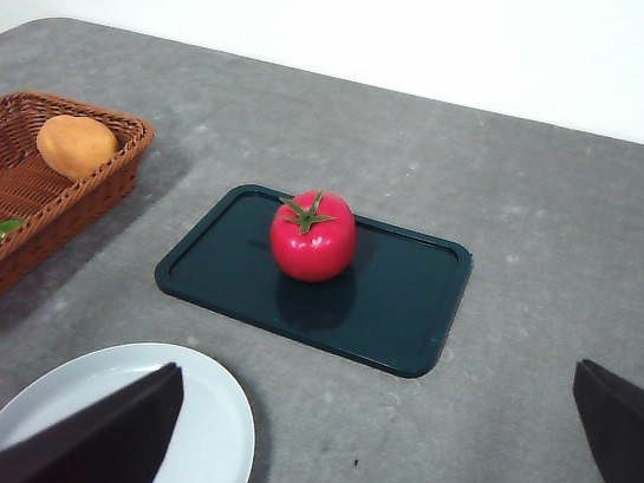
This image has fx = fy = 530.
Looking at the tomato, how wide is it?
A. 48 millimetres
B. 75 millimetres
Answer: B.
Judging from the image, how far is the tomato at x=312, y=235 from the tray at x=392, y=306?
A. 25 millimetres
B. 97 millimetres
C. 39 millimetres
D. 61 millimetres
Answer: B.
